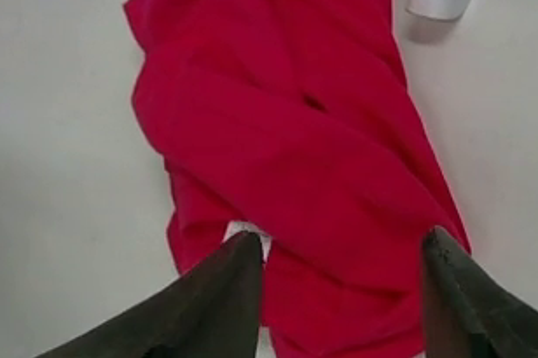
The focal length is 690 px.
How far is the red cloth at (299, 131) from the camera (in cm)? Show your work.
True size: about 13.8 cm
Opposite edges: (169, 172), (410, 98)
Size in pixels = sqrt((410 - 169)^2 + (172 - 98)^2) = 252 px
Distance = focal length * true size / size in pixels = 690 * 13.8 / 252 = 37.8 cm
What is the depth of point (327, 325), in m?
0.360
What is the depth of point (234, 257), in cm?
12.5
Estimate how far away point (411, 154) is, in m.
0.365
